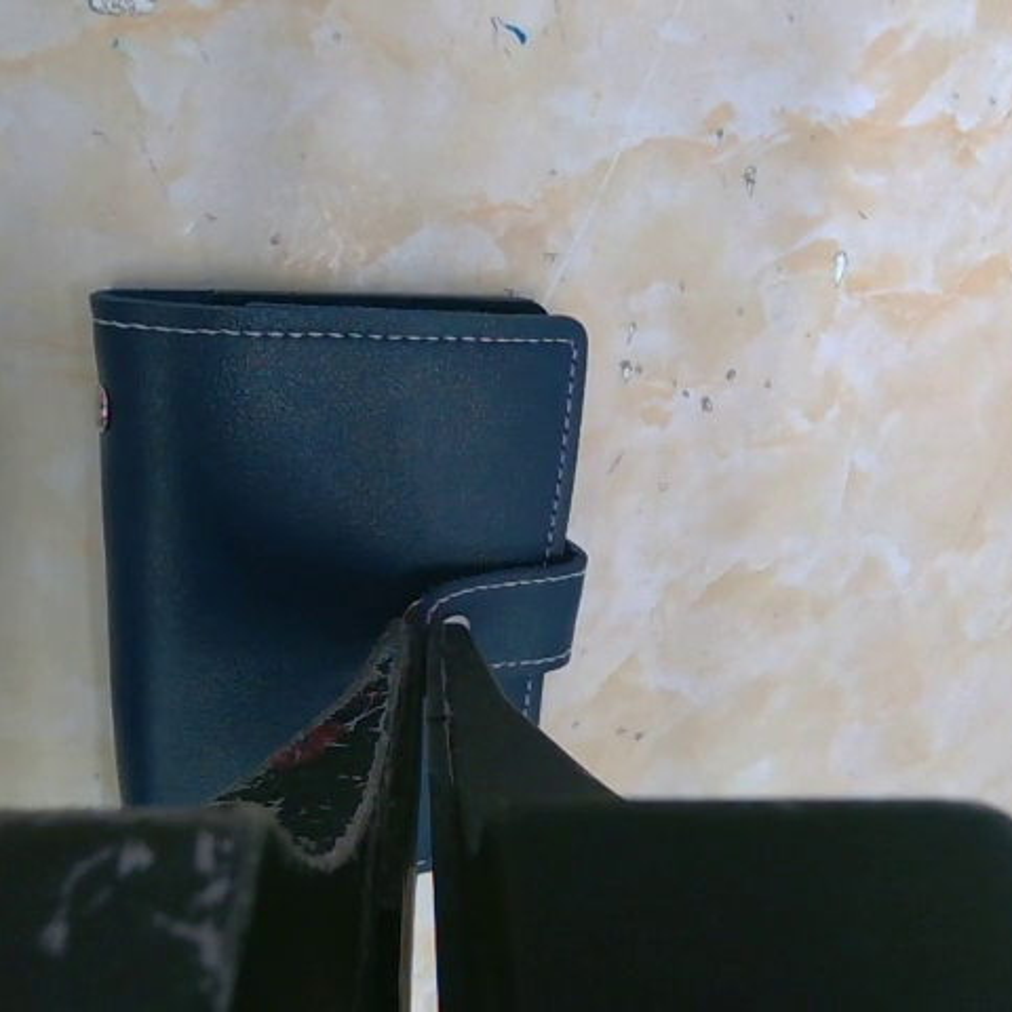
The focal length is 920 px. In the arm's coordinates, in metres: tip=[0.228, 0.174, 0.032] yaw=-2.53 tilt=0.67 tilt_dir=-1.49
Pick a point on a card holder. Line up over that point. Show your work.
Card holder: at (319, 507)
Where the gripper would land: (411, 616)
Error right in the picture ≈ -0.016 m
Error up in the picture ≈ 0.022 m
Picture right, in the arm's axes = (cos(yaw), sin(yaw)) = (cos(-2.53), sin(-2.53)) = (-0.819, -0.574)
Picture up, in the arm's axes = (-sin(yaw), cos(yaw)) = (0.574, -0.819)
Move = error right · picture right + error up · picture up = -0.016 · (-0.819, -0.574) + 0.022 · (0.574, -0.819) = (0.026, -0.009) m
New position = tip + move = (0.228, 0.174) + (0.026, -0.009) = (0.254, 0.165) m
Length of the move = √(0.026² + (-0.009)²) = 0.028 m
Lined up already (within 0.02 m)? 0.028 ≥ 0.02, so no
